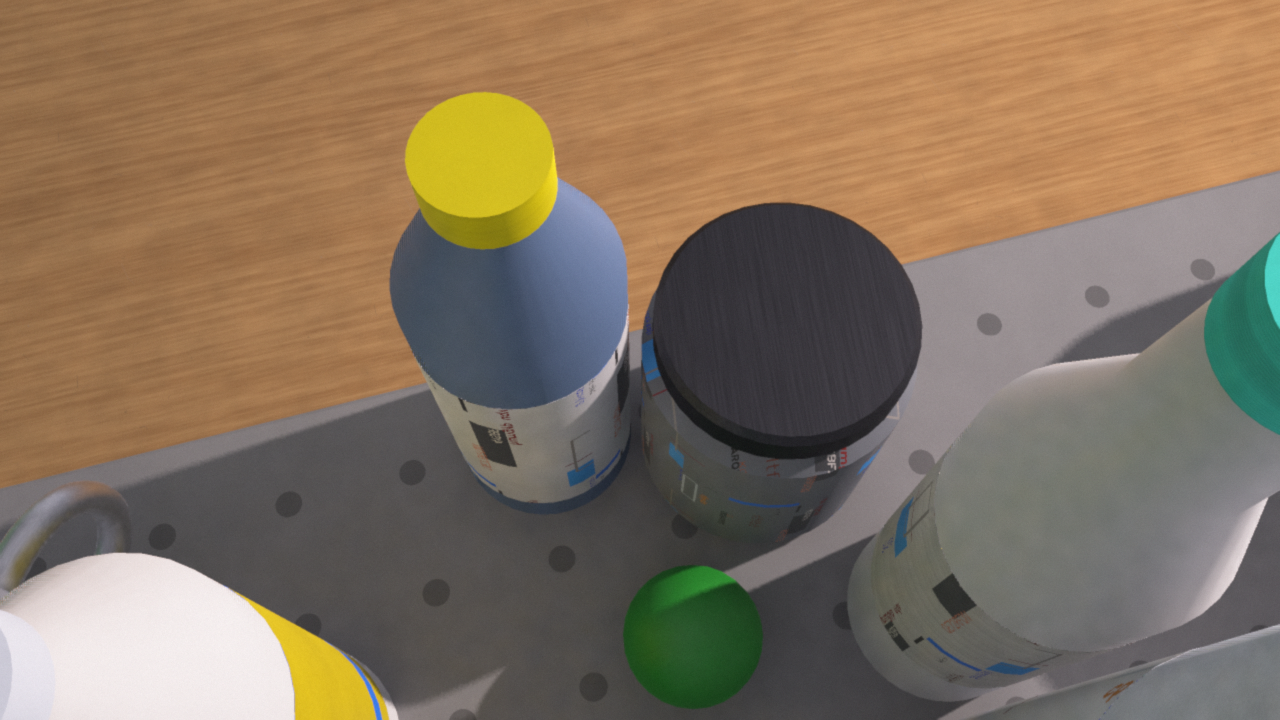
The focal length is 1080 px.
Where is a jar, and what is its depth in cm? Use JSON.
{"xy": [774, 368], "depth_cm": 28.0}
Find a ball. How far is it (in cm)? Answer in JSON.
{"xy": [692, 636], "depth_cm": 31.1}
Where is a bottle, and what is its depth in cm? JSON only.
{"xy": [515, 305], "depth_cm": 24.2}
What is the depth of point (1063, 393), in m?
0.209
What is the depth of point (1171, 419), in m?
0.172
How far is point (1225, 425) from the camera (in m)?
0.161
